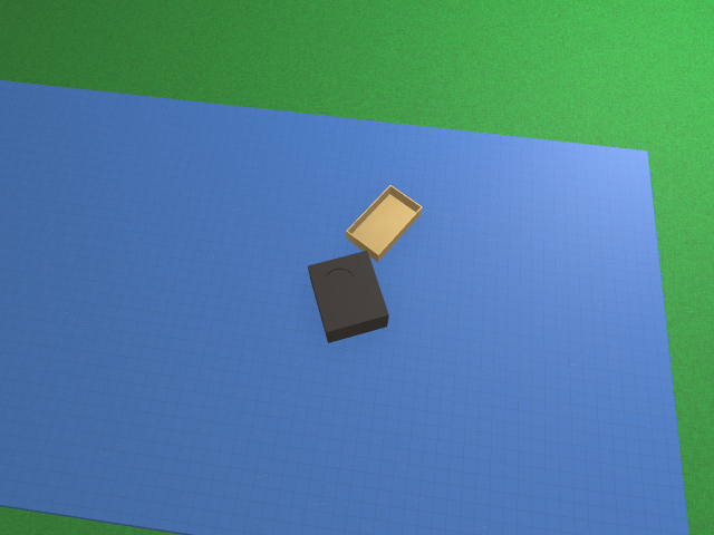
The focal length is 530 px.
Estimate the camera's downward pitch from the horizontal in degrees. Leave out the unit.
66

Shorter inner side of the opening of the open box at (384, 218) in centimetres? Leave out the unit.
5.4

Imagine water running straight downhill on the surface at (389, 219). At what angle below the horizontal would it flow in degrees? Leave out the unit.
0

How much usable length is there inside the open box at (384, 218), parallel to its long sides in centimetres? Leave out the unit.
9.4

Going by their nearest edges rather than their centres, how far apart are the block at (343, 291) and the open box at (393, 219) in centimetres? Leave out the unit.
1.3

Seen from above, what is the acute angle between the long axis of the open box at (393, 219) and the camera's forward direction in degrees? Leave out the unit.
40

